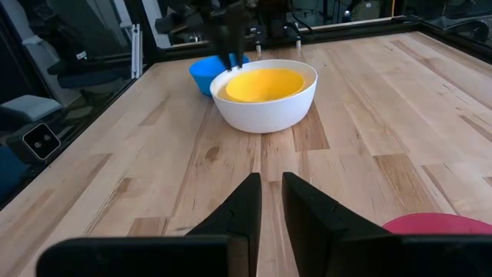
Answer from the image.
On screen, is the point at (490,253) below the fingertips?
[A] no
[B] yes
B
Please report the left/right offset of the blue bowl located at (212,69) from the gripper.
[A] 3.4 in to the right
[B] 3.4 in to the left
B
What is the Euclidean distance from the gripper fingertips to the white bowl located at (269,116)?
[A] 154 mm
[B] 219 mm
B
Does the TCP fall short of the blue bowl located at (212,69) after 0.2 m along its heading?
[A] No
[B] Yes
B
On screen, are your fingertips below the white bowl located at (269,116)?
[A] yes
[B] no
A
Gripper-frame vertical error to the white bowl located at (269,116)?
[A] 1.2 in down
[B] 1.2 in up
A
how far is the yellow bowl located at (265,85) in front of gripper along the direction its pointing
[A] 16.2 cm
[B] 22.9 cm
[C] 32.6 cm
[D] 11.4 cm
C
